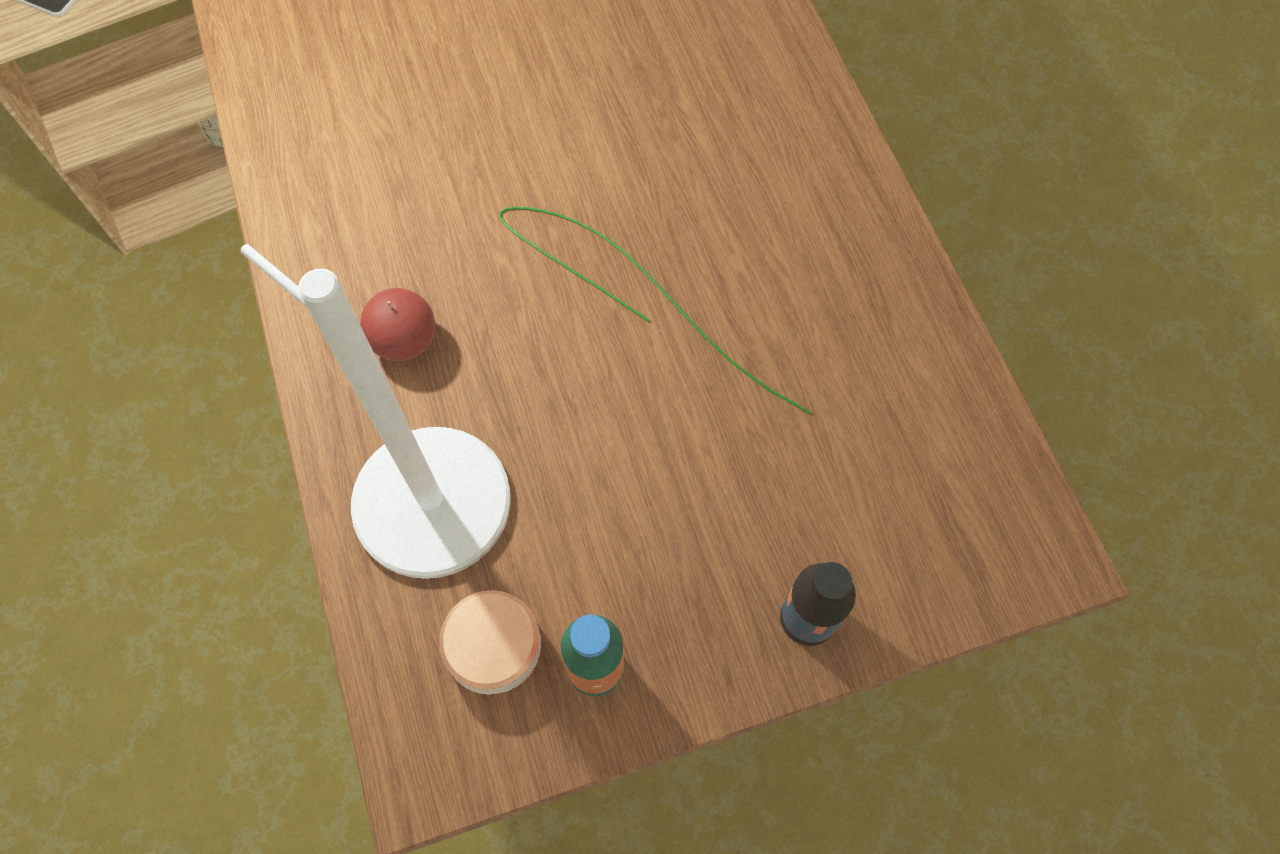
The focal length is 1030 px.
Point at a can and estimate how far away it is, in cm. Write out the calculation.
Location: (490, 642)
Endpoints: (462, 600), (518, 684)
Size in pixels = √((518 − 462)² + (684 − 600)²) = 101 px
True size ≈ 8.7 cm
Distance from the camera = focal length × true size ÷ size in pixels = 1030 × 8.7 ÷ 101 = 88.7 cm
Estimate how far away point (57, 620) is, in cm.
159.5
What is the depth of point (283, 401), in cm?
101.0
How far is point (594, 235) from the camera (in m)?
1.091
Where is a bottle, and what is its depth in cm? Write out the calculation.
Location: (818, 603)
Endpoints: (792, 586), (843, 619)
Size in pixels = √((843 − 792)² + (619 − 586)²) = 61 px
True size ≈ 4.8 cm
Distance from the camera = focal length × true size ÷ size in pixels = 1030 × 4.8 ÷ 61 = 81.0 cm
